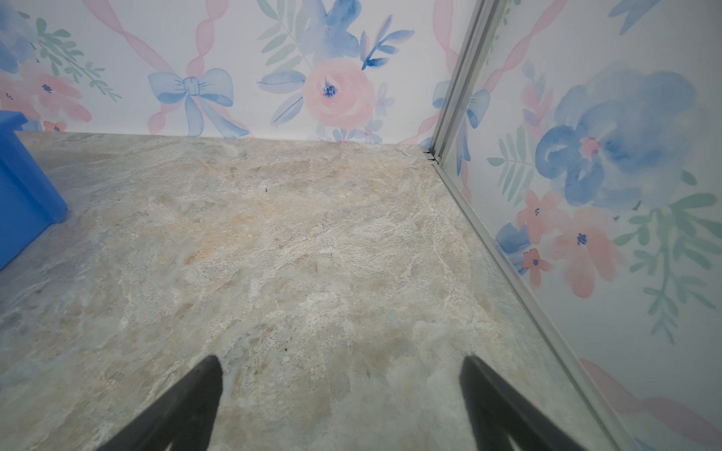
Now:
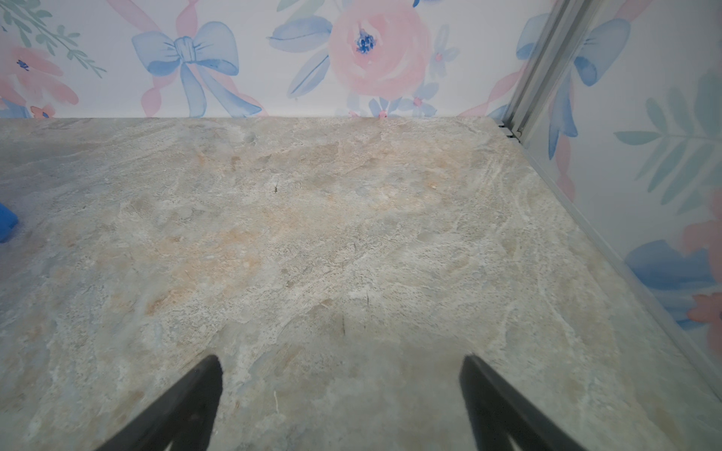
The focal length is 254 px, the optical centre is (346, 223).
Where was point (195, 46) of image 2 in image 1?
[200, 84]
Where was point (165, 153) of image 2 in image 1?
[175, 162]
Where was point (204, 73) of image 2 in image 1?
[206, 104]
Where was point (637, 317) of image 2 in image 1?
[482, 259]
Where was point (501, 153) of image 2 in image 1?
[422, 170]
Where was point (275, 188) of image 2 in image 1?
[266, 189]
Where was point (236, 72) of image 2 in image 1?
[230, 104]
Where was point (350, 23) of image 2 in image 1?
[318, 77]
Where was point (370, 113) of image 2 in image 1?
[334, 139]
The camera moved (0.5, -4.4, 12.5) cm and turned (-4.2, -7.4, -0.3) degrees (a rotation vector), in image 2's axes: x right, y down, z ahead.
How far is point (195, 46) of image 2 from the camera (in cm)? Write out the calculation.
Same point in image 1: (200, 84)
Lens distortion: small, but non-square pixels can throw off triangulation
Depth ≈ 34.5 cm
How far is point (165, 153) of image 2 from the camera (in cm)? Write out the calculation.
Same point in image 1: (175, 162)
Lens distortion: small
With the camera's turn undone = (175, 162) rotated by (4.2, 7.4, 0.3) degrees = (217, 146)
Shift in x = 217 - 165 = 52 px
Pixels from centre = 217 - 346 = -129 px
Depth = (focal length × move right - pixels from centre × move ahead) / shift = (254 × 0.5 - (-129) × 12.5) / 52 = (127 - (-1612.5)) / 52 = 1739.5 / 52 = 33.5 cm
